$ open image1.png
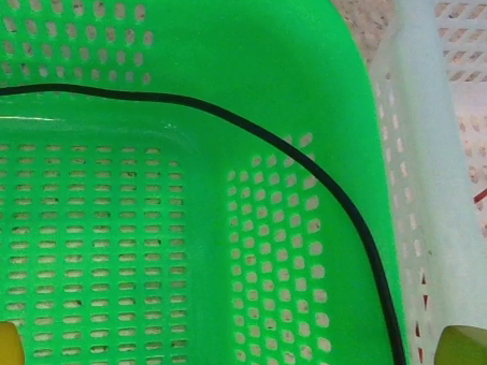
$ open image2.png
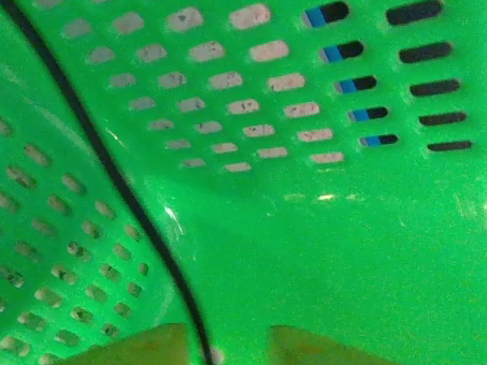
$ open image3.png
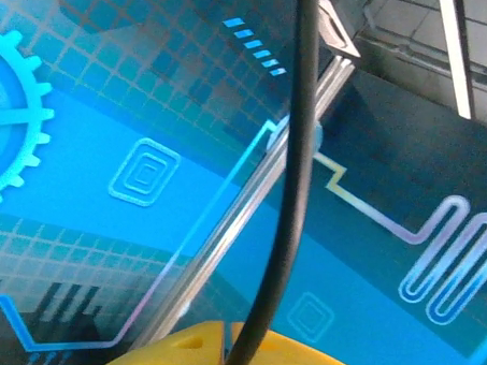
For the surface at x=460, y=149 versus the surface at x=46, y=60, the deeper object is the surface at x=460, y=149.
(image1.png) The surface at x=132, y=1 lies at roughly 14.5 cm from the camera.
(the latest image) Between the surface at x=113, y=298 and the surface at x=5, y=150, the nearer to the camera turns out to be the surface at x=5, y=150.
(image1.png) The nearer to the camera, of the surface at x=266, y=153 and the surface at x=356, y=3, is the surface at x=266, y=153.
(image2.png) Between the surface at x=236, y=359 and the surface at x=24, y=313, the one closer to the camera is the surface at x=24, y=313.
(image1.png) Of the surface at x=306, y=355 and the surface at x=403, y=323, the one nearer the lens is the surface at x=403, y=323.
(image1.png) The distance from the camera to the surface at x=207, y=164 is 20.5 cm.
